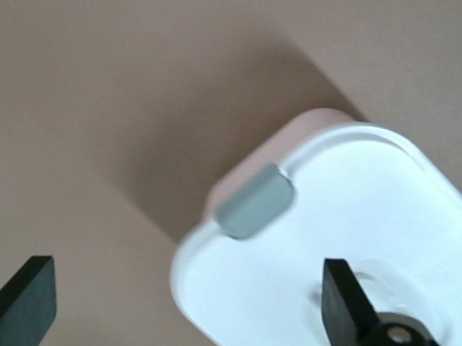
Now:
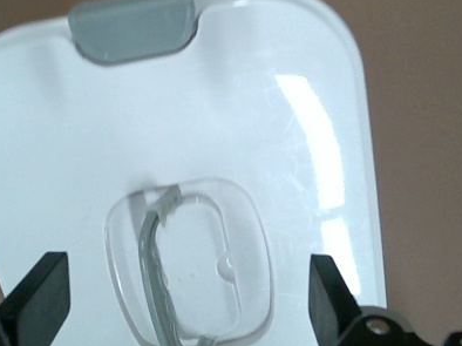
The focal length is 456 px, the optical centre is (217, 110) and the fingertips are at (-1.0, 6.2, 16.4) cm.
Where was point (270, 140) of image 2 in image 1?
[383, 219]
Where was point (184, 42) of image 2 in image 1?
[290, 198]
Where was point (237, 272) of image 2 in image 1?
[410, 306]
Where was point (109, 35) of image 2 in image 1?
[247, 220]
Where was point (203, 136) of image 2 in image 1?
[336, 241]
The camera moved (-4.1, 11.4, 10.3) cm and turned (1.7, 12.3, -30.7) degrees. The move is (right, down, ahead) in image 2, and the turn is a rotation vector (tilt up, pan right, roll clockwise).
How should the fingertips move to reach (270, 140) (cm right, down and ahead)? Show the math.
In image 1: (383, 219)
Lens distortion: small
Corrected for the turn = (383, 219) rotated by (-1.7, -12.3, 30.7) degrees = (206, 271)
Disparity in y = 271 - 140 = 131 px
Pixels from centre = 271 - 110 = 161 px
Depth = (focal length × move down - pixels from centre × move ahead) / disparity = (456 × 11.4 - 161 × 10.3) / 131 = (5198.4 - 1658.3) / 131 = 3540.1 / 131 = 27.0 cm
Right of the camera = (x - centre x) × depth / focal length = (270 - 217) × 27.0 / 456 = 3.1 cm
Down from the camera = (y - centre y) × depth / focal length = (140 - 110) × 27.0 / 456 = 1.8 cm
Offset = (right, down, depth) - fingertips = (3.1, 1.8, 27.0) - (-1.0, 6.2, 16.4) = (4.1, -4.4, 10.6) cm
Would closing now pinch that exact spot? no
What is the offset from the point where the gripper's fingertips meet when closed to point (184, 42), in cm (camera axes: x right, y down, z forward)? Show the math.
In image 1: (290, 198)
Lens distortion: small
Corrected for the turn = (290, 198) rotated by (-1.7, -12.3, 30.7) degrees = (137, 211)
Disparity in y = 211 - 42 = 169 px
Pixels from centre = 211 - 110 = 101 px
Depth = (focal length × move down - pixels from centre × move ahead) / disparity = (456 × 11.4 - 101 × 10.3) / 169 = (5198.4 - 1040.3) / 169 = 4158.1 / 169 = 24.6 cm
Right of the camera = (x - centre x) × depth / focal length = (184 - 217) × 24.6 / 456 = -1.8 cm
Down from the camera = (y - centre y) × depth / focal length = (42 - 110) × 24.6 / 456 = -3.7 cm
Offset = (right, down, depth) - fingertips = (-1.8, -3.7, 24.6) - (-1.0, 6.2, 16.4) = (-0.8, -9.9, 8.2) cm
Would closing now pinch that exact spot? no
